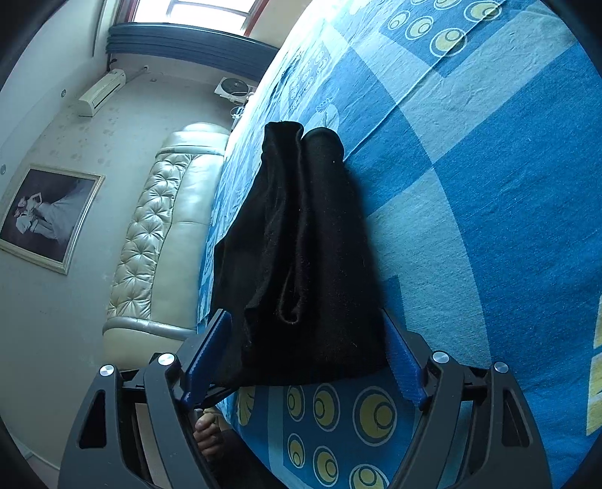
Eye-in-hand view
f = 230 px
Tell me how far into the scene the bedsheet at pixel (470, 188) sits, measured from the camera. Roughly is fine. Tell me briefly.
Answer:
Looks like 83mm.
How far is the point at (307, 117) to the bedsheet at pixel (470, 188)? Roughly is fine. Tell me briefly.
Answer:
My estimate is 264mm.
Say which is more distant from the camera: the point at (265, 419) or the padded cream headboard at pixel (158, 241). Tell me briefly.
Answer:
The padded cream headboard at pixel (158, 241), it's more distant.
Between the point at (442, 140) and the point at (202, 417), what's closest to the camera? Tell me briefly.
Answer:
The point at (442, 140) is closer.
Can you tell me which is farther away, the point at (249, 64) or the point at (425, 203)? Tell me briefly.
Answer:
I'd go with the point at (249, 64).
